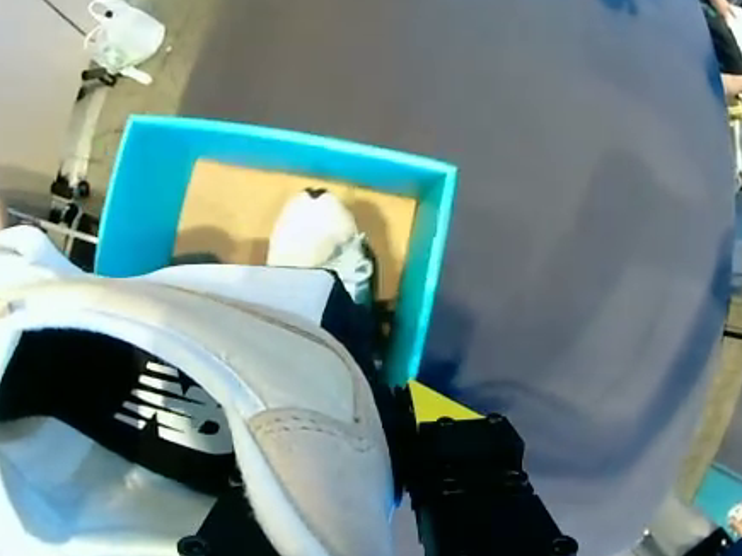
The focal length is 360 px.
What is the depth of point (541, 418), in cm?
41.7
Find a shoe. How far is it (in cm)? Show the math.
Position in the image: (316, 232)
Opposite edges: (279, 219), (373, 260)
Span in the image = √((373 − 279)² + (260 − 219)²) = 103 px
Real span ≈ 10.0 cm
Distance = focal length × real span ÷ span in the image = 360 × 10.0 ÷ 103 = 35.0 cm
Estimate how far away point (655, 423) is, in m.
0.428
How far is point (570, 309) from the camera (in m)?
0.423
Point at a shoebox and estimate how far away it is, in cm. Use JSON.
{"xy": [202, 186], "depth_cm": 39.4}
